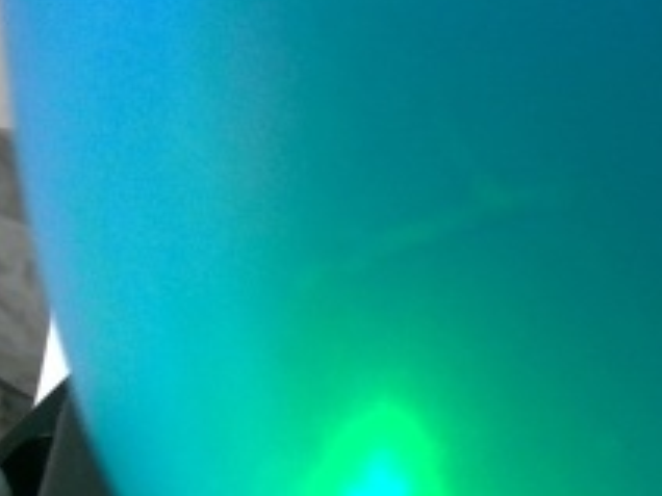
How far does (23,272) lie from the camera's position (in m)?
0.33

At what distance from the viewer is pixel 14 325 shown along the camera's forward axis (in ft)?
1.08

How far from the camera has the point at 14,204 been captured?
0.36 metres

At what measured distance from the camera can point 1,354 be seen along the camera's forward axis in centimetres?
33.8
